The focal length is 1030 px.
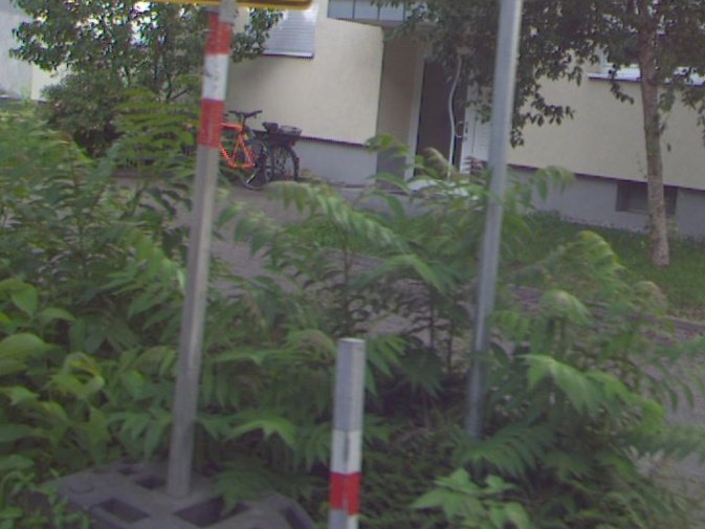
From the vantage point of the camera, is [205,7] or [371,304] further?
[371,304]

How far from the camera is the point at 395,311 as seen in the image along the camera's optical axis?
7.19 meters

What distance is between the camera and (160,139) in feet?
49.8

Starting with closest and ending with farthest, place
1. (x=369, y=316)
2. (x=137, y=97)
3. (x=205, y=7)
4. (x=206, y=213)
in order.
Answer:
(x=205, y=7) → (x=369, y=316) → (x=206, y=213) → (x=137, y=97)

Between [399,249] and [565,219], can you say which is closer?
[399,249]

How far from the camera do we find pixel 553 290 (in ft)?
26.4

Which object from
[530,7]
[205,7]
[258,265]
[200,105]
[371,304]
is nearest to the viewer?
[205,7]

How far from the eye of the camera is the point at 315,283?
26.5 feet

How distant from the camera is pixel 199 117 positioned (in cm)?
1572

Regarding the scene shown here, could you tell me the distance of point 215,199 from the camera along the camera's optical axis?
13.0 m

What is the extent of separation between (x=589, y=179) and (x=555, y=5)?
9357 mm

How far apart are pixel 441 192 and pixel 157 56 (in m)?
4.59

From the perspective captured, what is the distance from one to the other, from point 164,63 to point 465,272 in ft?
35.0

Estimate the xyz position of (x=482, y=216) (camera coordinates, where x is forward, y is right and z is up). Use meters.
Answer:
(11.57, 1.46, 0.52)

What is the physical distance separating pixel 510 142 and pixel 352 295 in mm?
5911

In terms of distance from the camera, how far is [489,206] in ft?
42.4

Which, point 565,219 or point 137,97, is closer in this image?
point 565,219

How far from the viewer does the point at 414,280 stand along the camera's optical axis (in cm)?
862

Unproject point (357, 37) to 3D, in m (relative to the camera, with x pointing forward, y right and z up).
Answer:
(14.72, 0.08, 3.13)

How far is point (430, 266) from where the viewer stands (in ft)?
29.1

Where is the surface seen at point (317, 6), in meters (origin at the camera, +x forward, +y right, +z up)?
(2.83, -0.09, 0.68)

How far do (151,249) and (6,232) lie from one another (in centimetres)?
467

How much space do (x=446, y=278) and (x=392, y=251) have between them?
2.21 ft
